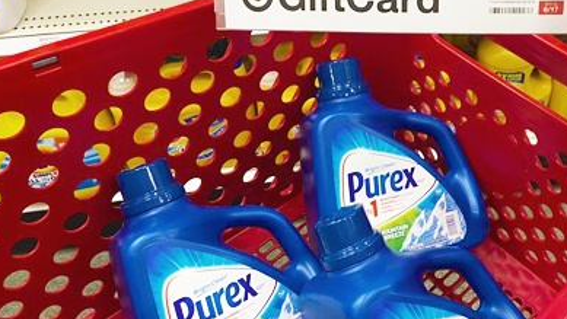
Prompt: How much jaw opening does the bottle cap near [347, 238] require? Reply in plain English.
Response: Around 0.06 metres, I'd say.

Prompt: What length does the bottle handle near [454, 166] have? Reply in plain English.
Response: 0.17 metres.

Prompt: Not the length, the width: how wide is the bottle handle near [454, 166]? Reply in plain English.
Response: About 0.03 metres.

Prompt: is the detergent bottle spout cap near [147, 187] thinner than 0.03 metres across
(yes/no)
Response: no

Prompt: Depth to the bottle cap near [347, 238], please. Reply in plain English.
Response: It's 1.18 metres away.

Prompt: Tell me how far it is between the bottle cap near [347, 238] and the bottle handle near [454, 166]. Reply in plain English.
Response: roughly 0.27 metres

